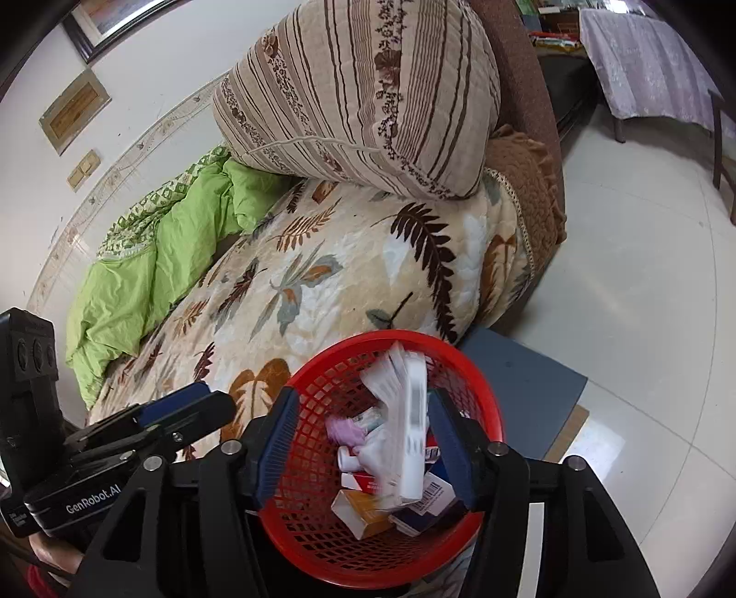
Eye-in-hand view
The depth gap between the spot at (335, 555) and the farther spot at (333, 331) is 5.3 in.
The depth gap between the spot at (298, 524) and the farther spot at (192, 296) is 19.0 in.
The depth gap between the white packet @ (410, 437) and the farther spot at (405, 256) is 4.2 in.
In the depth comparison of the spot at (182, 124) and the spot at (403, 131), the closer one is the spot at (403, 131).
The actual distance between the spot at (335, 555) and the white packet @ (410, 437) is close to 4.8 in.
